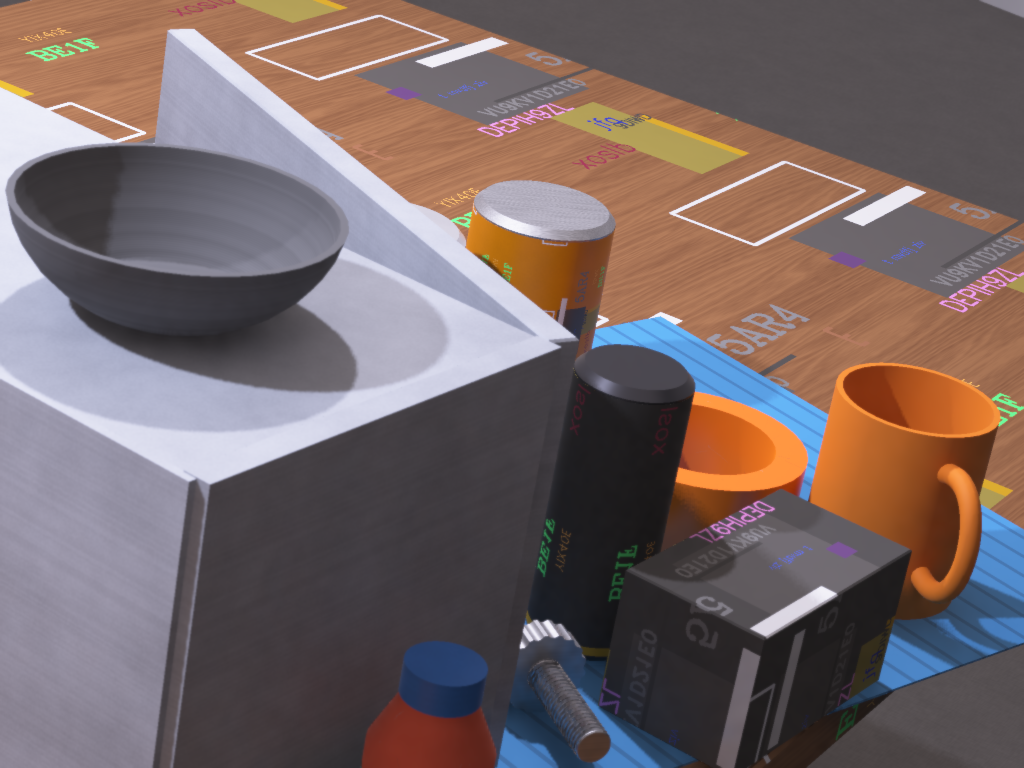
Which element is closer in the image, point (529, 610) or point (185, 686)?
point (185, 686)

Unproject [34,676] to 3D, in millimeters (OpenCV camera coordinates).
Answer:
(-165, 101, 921)

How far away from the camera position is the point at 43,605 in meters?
0.908

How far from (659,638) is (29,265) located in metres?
0.312

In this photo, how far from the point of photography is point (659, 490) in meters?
1.146

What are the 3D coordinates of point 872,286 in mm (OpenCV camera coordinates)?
(223, -60, 1650)

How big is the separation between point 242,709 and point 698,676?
10.14 inches

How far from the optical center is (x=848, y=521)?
1191mm

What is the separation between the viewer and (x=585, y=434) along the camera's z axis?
1135 millimetres

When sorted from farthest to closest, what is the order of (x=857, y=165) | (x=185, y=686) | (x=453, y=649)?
(x=857, y=165)
(x=453, y=649)
(x=185, y=686)

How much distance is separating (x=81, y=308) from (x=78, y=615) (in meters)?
0.119

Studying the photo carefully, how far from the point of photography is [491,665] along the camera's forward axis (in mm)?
1043

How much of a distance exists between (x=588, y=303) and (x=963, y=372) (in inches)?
11.43

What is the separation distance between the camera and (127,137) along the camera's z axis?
167.2 centimetres

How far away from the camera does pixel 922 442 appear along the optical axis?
1221 mm

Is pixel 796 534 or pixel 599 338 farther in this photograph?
pixel 599 338

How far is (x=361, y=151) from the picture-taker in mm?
1718
